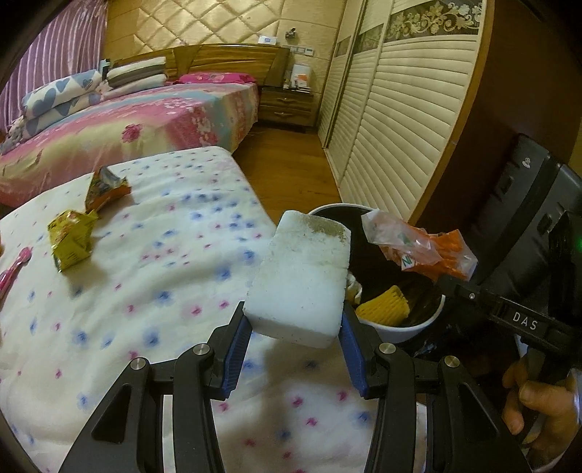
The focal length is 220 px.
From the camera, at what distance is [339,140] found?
1465 millimetres

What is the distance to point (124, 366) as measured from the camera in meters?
0.105

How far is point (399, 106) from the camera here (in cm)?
65.7

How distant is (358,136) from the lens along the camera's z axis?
1.083 metres

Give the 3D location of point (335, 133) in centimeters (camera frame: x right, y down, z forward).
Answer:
(33.3, -94.4, 163.0)

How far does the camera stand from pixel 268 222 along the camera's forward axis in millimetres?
235

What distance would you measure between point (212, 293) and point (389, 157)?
0.838 m

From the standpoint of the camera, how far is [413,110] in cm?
57.6

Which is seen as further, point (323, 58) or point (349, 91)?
point (323, 58)

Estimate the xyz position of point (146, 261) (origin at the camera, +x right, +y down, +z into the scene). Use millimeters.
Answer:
(-130, 10, 168)

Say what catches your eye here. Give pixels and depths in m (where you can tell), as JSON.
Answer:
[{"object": "yellow wrapper", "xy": [71, 239]}, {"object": "white spotted blanket", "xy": [163, 276], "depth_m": 0.162}, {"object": "orange wrapper", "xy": [106, 189], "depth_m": 0.189}, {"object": "white foam block", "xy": [302, 276], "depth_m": 0.114}, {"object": "louvred wardrobe", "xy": [400, 138], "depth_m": 0.679}, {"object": "big bed", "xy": [145, 120], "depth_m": 0.460}]

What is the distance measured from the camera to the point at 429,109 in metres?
0.487

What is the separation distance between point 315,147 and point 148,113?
62.79 inches

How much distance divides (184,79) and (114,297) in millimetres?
2232

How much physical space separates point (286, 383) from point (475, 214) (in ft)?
2.070

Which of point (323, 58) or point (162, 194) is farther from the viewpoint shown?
point (323, 58)

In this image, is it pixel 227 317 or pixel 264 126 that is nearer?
pixel 227 317

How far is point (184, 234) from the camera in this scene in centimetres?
19.8
